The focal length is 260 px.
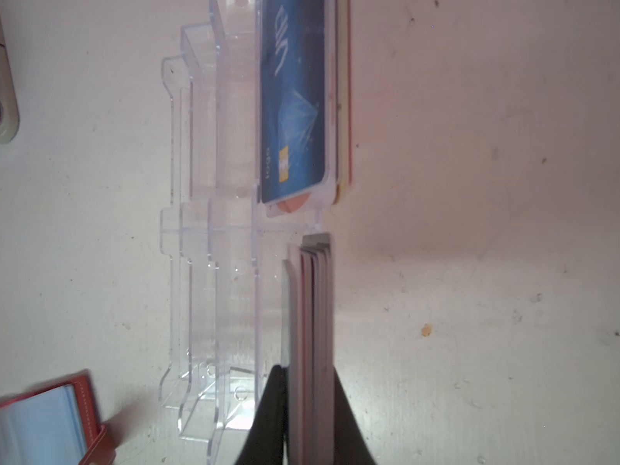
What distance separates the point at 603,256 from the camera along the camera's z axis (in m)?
0.154

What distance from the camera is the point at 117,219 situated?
8.25 inches

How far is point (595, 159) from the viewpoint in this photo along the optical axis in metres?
0.156

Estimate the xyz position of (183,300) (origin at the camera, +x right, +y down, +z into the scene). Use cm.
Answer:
(-9.7, 4.8, 19.6)

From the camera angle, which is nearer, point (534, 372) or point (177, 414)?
point (534, 372)

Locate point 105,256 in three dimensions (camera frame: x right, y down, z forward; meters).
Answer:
(-0.171, 0.019, 0.211)

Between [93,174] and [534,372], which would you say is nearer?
[534,372]

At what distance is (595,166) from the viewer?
0.511 feet

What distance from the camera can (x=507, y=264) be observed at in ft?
0.530

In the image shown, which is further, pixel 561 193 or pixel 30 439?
pixel 30 439

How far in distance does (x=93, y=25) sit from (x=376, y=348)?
33.6 cm

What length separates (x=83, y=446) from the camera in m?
0.203

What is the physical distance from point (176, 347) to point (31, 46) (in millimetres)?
291

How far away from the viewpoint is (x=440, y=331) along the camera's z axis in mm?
167

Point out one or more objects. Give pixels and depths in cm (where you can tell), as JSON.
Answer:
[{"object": "blue card", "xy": [294, 100]}, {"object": "card holder", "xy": [21, 426], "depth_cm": 21.3}, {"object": "stand", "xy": [202, 242]}]

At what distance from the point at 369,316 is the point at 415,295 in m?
0.032

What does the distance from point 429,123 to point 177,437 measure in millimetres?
280

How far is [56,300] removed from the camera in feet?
0.718
